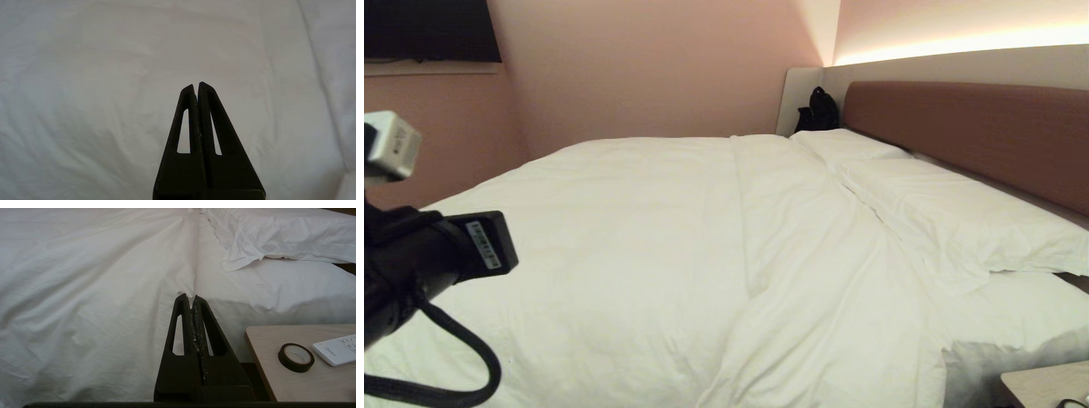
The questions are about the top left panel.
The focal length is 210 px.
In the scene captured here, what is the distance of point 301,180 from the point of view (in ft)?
1.34

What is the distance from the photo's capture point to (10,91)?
0.48 meters

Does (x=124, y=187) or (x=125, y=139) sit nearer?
(x=125, y=139)

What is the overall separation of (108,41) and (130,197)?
1.377 feet

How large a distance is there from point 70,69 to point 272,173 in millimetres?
508

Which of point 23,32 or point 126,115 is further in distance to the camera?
point 23,32

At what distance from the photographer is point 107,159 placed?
0.47 m

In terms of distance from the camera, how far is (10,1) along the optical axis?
0.69 metres

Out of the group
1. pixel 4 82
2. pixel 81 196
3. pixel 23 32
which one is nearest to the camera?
pixel 4 82

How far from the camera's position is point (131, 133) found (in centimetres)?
44.8

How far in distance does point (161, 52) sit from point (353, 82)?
18.71 inches

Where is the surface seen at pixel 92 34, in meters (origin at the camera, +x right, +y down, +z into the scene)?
(-0.249, -0.192, 0.607)

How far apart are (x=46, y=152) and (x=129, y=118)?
0.21 metres

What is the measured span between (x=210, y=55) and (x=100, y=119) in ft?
1.08

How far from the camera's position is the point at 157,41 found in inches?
23.63

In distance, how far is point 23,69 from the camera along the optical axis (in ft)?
1.67

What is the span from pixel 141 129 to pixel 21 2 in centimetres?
63.8

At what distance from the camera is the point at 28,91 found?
1.556 feet

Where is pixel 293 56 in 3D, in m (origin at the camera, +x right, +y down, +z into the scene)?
(0.326, -0.123, 0.585)

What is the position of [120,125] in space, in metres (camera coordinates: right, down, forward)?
(-0.123, 0.055, 0.449)

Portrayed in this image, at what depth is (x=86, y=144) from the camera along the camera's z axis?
0.46 metres

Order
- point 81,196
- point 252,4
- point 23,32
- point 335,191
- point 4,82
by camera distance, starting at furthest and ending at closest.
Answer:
point 252,4
point 23,32
point 81,196
point 4,82
point 335,191

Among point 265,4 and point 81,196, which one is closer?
point 81,196
